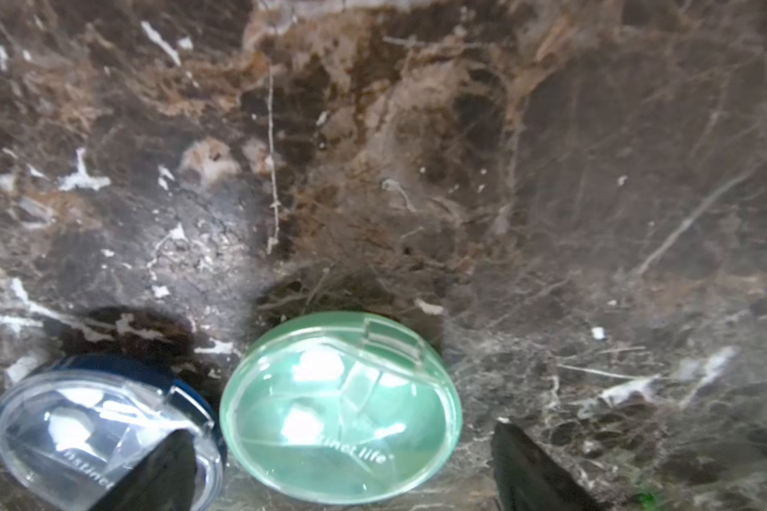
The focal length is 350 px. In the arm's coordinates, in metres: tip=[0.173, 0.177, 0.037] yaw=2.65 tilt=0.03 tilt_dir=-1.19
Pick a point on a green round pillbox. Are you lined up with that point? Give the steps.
Green round pillbox: at (341, 405)
Going straight down, the gripper lands at: (348, 404)
Gap right in the picture ≈ -0.002 m
Gap up in the picture ≈ -0.001 m
Picture right, in the arm's axes = (cos(yaw), sin(yaw)) = (cos(2.65), sin(2.65)) = (-0.882, 0.472)
Picture up, in the arm's axes = (-sin(yaw), cos(yaw)) = (-0.472, -0.882)
Move = gap right × picture right + gap up × picture up = -0.002 × (-0.882, 0.472) + (-0.001) × (-0.472, -0.882) = (0.002, 0.000) m
Goal = tip + move = (0.173, 0.177) + (0.002, 0.000) = (0.175, 0.177) m
Distance to move = √(0.002² + 0.000²) = 0.002 m
Lined up (within 0.02 m)? 0.002 < 0.02, so yes
